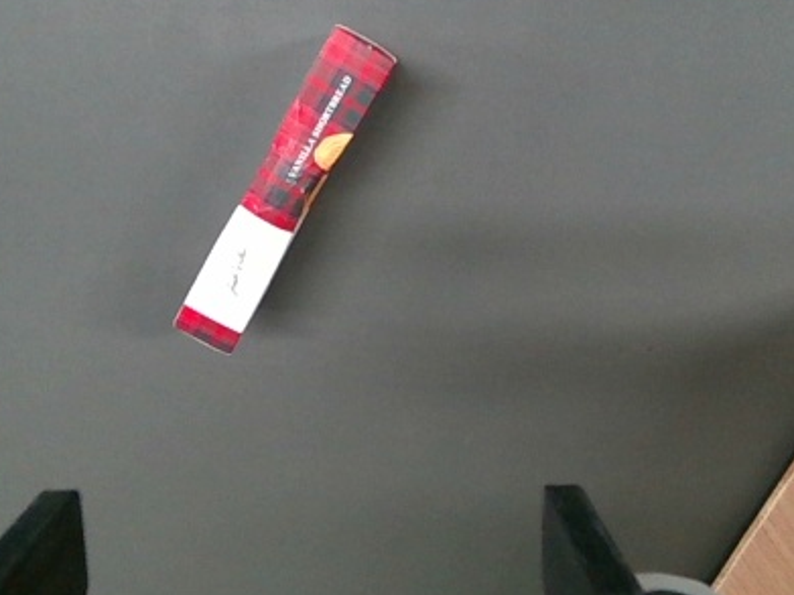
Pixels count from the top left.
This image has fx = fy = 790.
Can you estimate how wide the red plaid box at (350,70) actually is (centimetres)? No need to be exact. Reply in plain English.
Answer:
The real width of the red plaid box at (350,70) is roughly 4 cm.
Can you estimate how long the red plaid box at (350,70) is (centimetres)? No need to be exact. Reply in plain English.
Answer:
Along its longest axis, the red plaid box at (350,70) measures 21 cm.
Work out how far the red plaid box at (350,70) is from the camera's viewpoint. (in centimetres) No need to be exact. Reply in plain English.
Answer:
Looking through the camera, the red plaid box at (350,70) is about 47 cm away.
